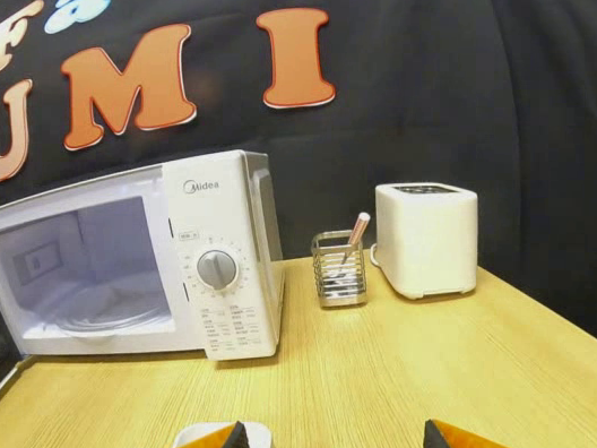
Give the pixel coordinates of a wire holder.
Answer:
(339, 269)

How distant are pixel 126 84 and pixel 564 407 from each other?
97.8 cm

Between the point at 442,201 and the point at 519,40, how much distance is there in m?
0.660

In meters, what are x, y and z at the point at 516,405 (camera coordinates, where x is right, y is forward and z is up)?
(0.178, 0.220, -0.165)

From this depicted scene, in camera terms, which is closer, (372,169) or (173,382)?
(173,382)

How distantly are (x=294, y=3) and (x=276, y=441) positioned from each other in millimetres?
906

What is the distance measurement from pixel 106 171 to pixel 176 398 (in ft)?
2.135

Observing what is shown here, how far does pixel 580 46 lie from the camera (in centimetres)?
51.4

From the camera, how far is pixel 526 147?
28.10 inches

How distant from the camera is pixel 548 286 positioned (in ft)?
2.210

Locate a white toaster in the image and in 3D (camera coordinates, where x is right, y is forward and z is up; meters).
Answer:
[426, 239], at (0.163, 0.439, -0.020)

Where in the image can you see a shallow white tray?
[259,447]

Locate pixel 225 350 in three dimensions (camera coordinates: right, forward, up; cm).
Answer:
(-8.1, 36.1, -15.1)

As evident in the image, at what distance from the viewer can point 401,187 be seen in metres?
0.566

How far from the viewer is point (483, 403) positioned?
0.236m

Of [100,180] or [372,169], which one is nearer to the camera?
[100,180]

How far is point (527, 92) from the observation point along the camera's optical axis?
2.232 feet

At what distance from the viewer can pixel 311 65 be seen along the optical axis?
0.727 metres

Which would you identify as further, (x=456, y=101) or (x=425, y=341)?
(x=456, y=101)

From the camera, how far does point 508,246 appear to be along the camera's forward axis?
30.61 inches
